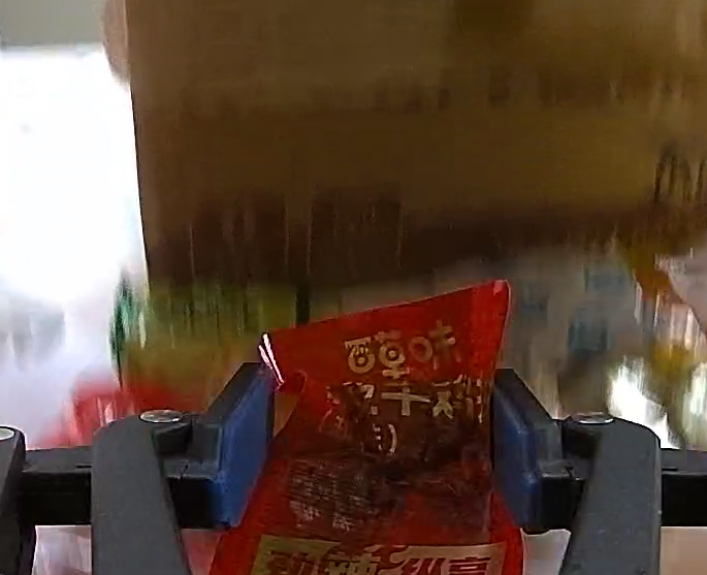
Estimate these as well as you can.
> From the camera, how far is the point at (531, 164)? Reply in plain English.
The depth is 294 mm.
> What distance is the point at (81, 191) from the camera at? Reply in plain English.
362 mm or so.
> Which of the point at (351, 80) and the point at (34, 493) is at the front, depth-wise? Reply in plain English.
Going with the point at (34, 493).
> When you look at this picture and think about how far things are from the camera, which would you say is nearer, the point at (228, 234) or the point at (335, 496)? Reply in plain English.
That would be the point at (335, 496).
